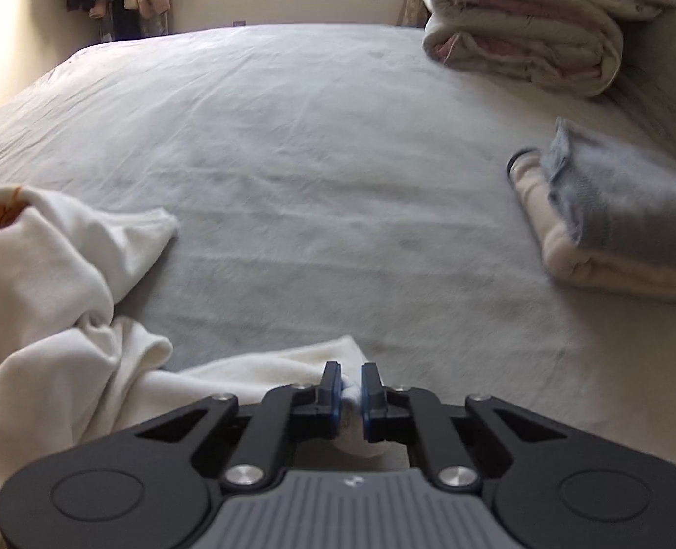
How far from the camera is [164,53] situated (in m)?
0.855

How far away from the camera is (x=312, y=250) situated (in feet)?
0.935

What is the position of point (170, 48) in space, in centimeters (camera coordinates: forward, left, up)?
(90.1, 53.4, 71.4)

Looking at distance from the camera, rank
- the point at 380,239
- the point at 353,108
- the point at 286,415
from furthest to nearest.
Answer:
the point at 353,108
the point at 380,239
the point at 286,415

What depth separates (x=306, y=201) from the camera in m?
0.329

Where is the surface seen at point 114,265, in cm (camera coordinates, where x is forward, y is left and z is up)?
(19.7, 13.9, 0.6)

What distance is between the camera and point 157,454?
5.8 centimetres

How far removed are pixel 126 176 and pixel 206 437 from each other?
39.8 centimetres

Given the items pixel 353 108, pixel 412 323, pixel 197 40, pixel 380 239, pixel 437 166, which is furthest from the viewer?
pixel 197 40

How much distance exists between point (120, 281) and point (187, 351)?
6.3 cm

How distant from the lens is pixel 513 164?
360mm

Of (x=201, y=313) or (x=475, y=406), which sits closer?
(x=475, y=406)

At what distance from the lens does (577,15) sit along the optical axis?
54.9cm

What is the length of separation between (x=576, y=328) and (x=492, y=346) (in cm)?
8.1

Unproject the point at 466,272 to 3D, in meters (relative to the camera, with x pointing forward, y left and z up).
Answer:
(0.272, -0.100, 0.002)

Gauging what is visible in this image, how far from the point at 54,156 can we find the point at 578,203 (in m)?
0.666

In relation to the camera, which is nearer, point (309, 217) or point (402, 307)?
point (402, 307)

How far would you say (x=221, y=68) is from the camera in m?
0.664

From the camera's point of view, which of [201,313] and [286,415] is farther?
[201,313]

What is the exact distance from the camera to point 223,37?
0.953m

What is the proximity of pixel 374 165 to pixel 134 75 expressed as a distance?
740 millimetres

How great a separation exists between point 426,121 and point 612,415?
425 millimetres

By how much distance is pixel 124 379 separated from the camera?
146 millimetres
